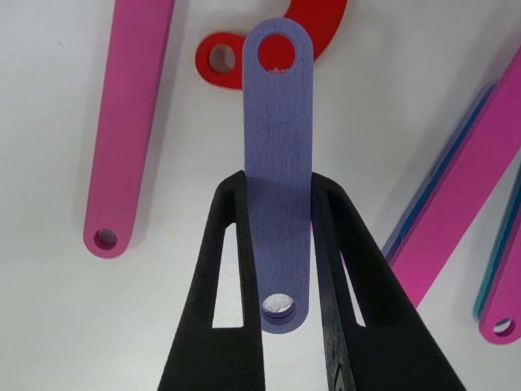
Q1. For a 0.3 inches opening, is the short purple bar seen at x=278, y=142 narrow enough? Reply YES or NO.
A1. NO.

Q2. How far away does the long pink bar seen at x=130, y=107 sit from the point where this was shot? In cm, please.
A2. 15.4 centimeters.

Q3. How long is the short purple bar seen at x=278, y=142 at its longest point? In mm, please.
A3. 88 millimeters.

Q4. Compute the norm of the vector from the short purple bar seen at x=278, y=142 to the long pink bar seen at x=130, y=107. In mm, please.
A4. 64 millimeters.

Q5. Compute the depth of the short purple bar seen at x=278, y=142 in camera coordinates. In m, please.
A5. 0.117 meters.

